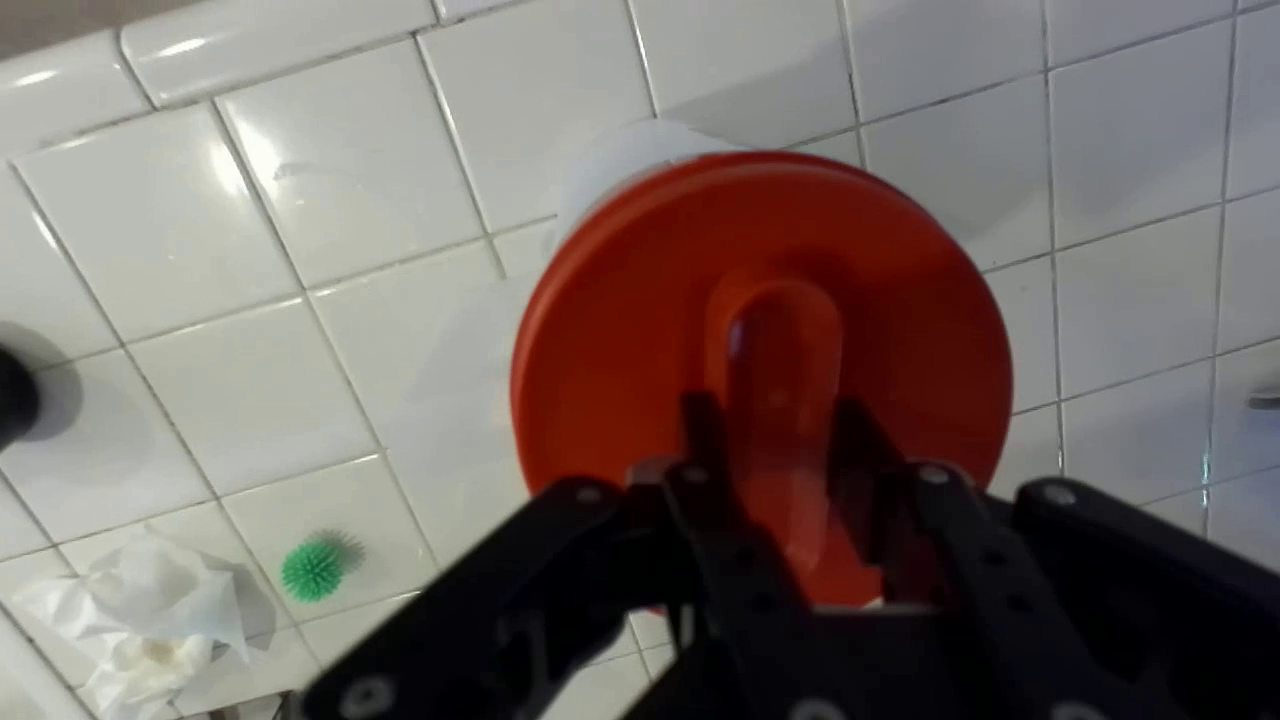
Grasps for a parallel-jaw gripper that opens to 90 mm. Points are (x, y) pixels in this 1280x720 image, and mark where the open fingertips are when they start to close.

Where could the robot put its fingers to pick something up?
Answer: [[276, 544], [360, 573]]

